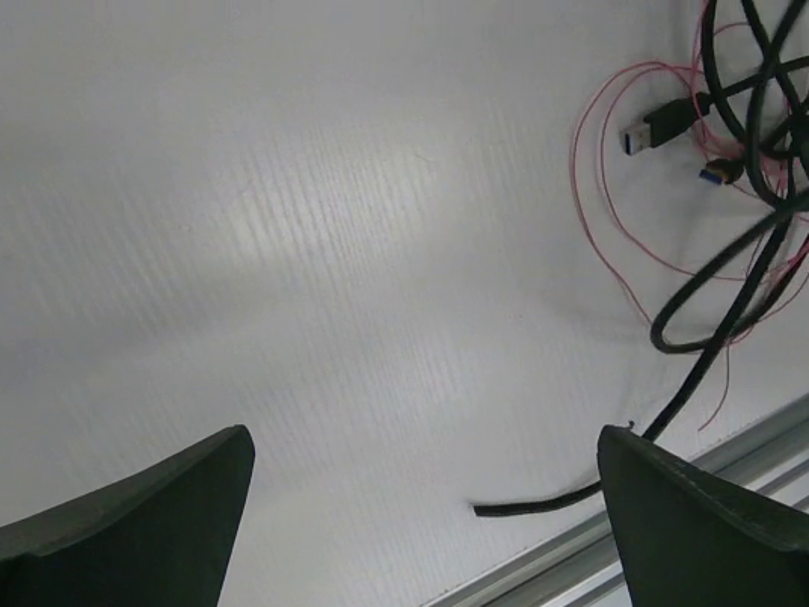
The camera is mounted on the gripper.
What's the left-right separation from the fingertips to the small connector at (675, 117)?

right 12.2 centimeters

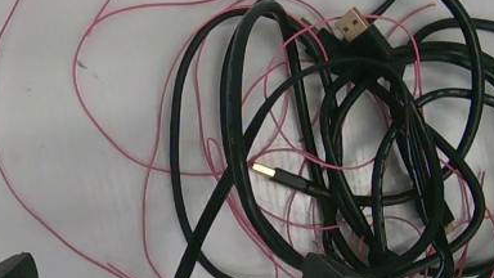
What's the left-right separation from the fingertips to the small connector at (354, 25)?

right 9.0 centimeters

